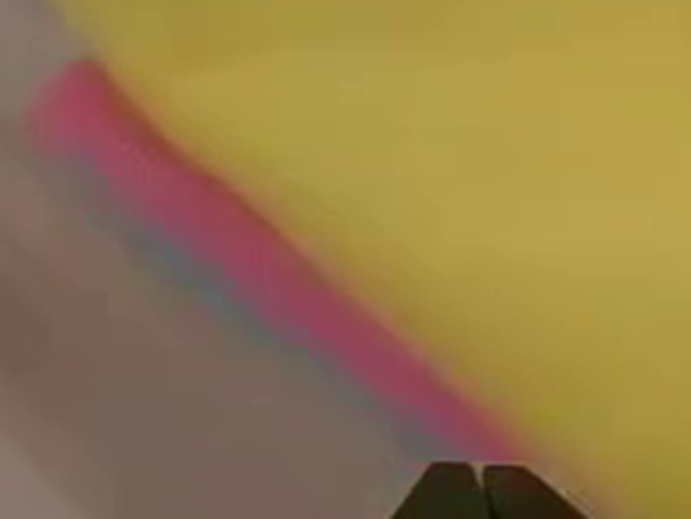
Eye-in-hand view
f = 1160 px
Estimate how far from the lens pixel x=614, y=37 is. Measure in centimeters. A rough figure will do. Just the number.
=> 21
In the actual world, pixel x=427, y=488 is how far from pixel x=137, y=502? Measure in centimeters. A rough figure will do. Just the number.
=> 15
What is the depth value of pixel x=137, y=502? Measure in centimeters. A rough figure will do. Just the number.
=> 24
Give the depth of pixel x=427, y=488 relative to the camera. Measure in centimeters. A rough figure will do. Just the number.
=> 10
Say which is nearer to the lens: pixel x=639, y=30 or pixel x=553, y=517.
=> pixel x=553, y=517
